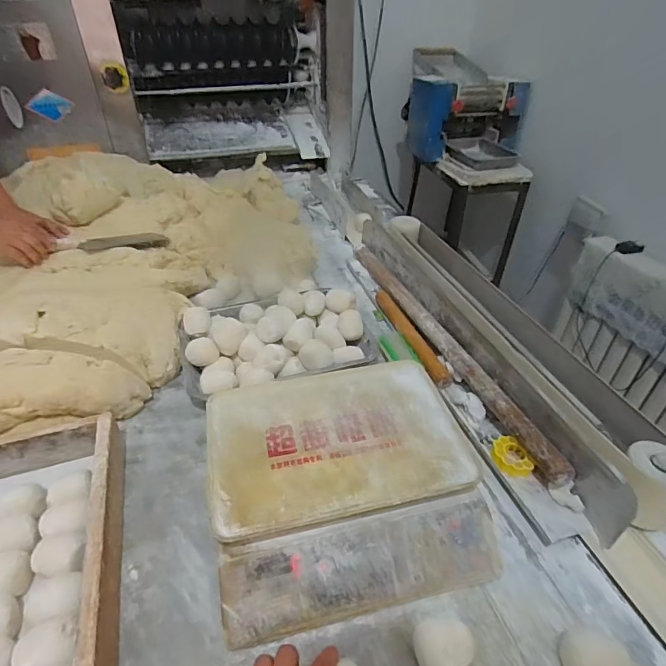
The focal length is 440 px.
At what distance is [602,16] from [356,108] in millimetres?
1044

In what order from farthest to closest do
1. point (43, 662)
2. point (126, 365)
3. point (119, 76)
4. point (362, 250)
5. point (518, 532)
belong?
point (119, 76) > point (362, 250) > point (126, 365) > point (518, 532) > point (43, 662)

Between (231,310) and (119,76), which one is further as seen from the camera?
(119,76)

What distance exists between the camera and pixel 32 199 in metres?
1.271

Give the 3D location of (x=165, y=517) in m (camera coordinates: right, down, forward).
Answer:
(-0.230, 0.253, 0.603)

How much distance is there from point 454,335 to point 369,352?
168mm

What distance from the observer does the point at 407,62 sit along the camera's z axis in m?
1.973

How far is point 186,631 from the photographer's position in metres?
0.491

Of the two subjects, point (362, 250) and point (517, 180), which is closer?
point (362, 250)

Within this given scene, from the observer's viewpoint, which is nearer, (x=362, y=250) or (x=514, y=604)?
(x=514, y=604)

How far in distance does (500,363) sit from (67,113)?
4.868 ft

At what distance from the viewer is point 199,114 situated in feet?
5.582

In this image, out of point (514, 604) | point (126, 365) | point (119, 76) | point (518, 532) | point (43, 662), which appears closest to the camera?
point (43, 662)

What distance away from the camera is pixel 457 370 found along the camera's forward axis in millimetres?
796

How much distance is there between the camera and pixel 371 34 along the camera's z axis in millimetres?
1903

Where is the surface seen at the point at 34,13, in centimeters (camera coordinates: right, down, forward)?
(-83.3, -89.3, 122.7)

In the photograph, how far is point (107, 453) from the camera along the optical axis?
59.5 centimetres

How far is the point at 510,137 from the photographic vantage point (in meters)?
1.808

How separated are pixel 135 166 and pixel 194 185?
7.82 inches

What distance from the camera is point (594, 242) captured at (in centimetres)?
139.6

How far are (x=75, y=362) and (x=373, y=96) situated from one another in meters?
1.890

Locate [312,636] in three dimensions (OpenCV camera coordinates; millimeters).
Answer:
(-23, 338, 489)

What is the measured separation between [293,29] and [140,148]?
71.1 centimetres
